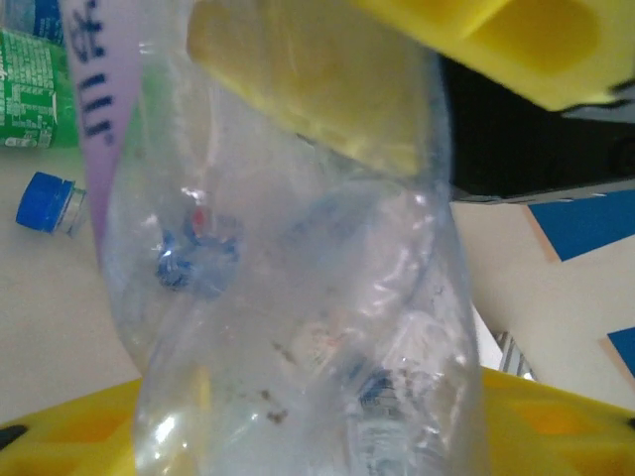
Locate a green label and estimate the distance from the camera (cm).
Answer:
(30, 89), 19.9 cm

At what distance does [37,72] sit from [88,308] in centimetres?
12.9

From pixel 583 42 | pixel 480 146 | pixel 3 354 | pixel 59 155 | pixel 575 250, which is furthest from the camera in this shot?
pixel 575 250

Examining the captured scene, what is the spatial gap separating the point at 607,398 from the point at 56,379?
727 millimetres

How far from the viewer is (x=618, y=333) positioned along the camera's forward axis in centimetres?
56.2

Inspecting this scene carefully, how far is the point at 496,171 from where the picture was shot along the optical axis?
9.2 centimetres

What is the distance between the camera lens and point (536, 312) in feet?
2.01

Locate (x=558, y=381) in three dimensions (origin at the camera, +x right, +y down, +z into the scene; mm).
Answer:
(390, 234, 628)

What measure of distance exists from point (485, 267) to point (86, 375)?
58.3cm

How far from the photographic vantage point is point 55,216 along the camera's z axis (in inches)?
7.76

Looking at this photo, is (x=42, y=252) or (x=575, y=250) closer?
(x=42, y=252)

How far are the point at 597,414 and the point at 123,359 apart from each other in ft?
0.75

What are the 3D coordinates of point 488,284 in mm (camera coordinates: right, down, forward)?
(280, 77, 638)

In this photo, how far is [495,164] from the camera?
91 mm

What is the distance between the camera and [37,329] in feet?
0.66

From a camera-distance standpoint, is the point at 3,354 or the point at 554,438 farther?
the point at 3,354

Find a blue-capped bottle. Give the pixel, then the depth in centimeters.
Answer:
[45, 201], 19.5 centimeters

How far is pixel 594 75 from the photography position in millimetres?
35

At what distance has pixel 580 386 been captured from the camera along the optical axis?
612 millimetres
